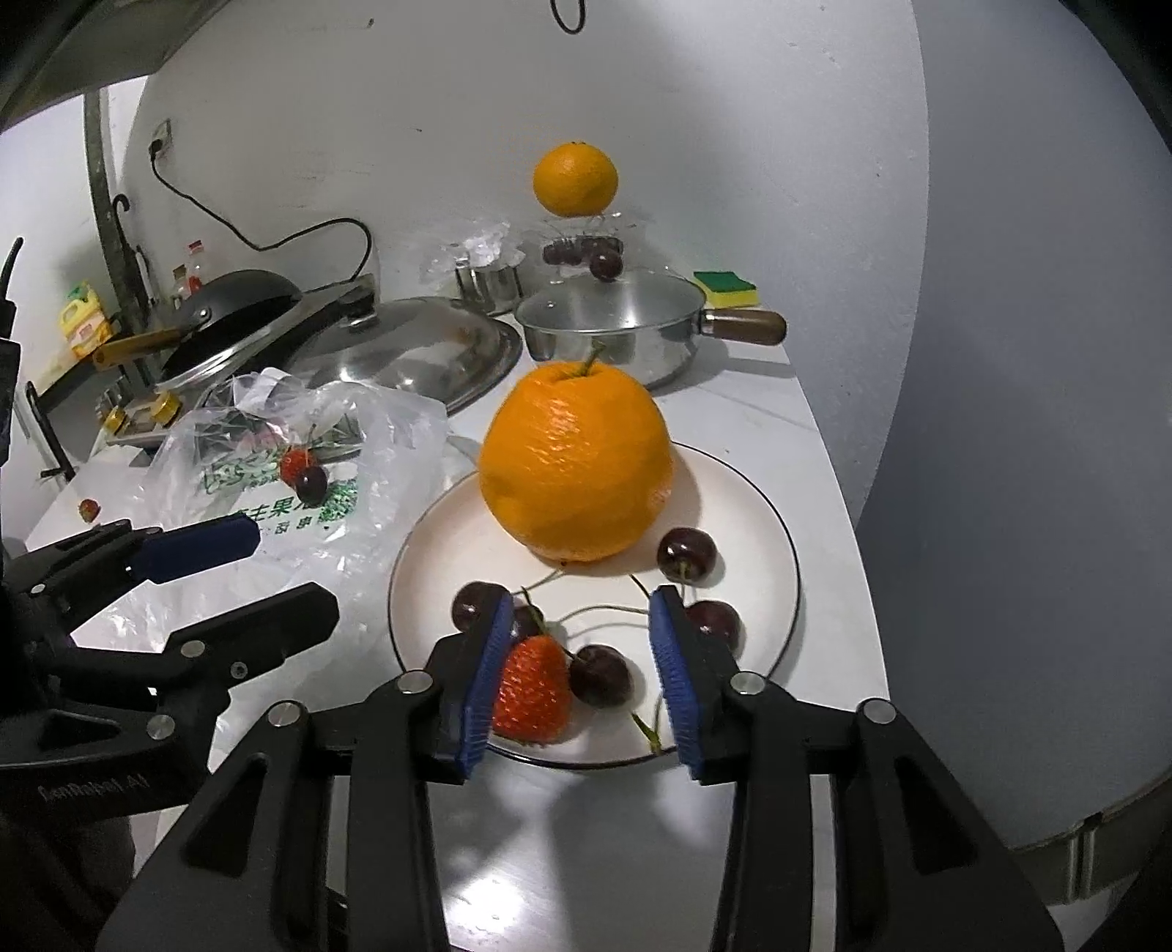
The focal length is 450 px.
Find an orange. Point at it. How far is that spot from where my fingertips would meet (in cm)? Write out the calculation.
Where the fingertips would meet: pixel (583, 603), depth ≈ 12.9 cm
Orange: pixel (576, 454), depth ≈ 17.5 cm
Forward = object depth - fingertip depth = 17.5 - 12.9 = 4.6 cm
Right of the fingertips ≈ -0.2 cm
Down from the fingertips ≈ -4.6 cm
Total distance = √(forward² + right² + down²) = √(4.6² + (-0.2)² + (-4.6)²) = 6.5 cm
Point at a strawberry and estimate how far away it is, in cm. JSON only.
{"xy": [535, 698], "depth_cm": 13.9}
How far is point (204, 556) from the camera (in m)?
0.131
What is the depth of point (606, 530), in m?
0.185
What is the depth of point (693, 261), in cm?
56.7
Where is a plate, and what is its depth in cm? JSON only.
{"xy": [458, 543], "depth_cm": 23.7}
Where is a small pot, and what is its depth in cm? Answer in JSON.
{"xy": [653, 351], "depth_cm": 32.9}
